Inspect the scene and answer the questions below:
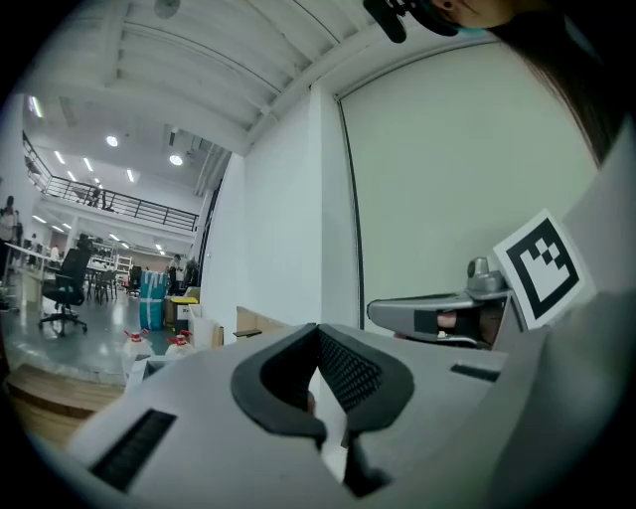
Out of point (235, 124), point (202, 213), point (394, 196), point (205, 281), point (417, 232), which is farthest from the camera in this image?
point (202, 213)

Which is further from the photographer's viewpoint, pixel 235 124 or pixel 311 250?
pixel 235 124

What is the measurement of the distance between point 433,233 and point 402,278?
0.198 meters

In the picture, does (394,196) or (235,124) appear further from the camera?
(235,124)

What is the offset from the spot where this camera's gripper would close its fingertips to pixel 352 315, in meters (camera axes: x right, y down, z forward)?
(0.132, 0.198, 0.445)

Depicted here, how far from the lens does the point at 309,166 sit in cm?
60.6

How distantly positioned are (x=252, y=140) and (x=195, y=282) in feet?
14.241

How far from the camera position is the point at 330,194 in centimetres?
56.7

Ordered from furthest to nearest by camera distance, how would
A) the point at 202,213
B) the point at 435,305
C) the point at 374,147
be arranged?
the point at 202,213 > the point at 374,147 > the point at 435,305

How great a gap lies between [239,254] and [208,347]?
1.011m

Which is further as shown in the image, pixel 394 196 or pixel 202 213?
pixel 202 213

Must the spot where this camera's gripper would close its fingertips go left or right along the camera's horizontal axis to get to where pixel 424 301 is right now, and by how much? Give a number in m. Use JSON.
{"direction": "right", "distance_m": 0.088}

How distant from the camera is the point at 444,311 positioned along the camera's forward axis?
0.092 m

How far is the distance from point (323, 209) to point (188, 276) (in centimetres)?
524.2

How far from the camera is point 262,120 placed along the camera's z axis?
4.262 feet

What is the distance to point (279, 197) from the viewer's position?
0.818 metres

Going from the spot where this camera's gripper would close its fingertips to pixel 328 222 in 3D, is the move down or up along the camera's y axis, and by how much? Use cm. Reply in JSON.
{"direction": "up", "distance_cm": 16.0}

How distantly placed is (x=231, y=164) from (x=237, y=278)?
256.9 cm

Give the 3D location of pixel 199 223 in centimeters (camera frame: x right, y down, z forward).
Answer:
(-507.5, -124.5, 544.0)

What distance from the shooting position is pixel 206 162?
4.479 meters

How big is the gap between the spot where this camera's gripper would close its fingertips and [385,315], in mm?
70

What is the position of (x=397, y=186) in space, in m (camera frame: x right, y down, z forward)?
(0.345, -0.283, 0.570)

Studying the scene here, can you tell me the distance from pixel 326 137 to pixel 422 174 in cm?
48.0

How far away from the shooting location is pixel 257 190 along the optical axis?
1078 millimetres

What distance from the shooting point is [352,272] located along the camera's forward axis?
59.8 centimetres

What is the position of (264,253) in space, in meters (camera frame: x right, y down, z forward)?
(-0.279, 0.006, 0.778)

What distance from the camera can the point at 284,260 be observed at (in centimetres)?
63.5
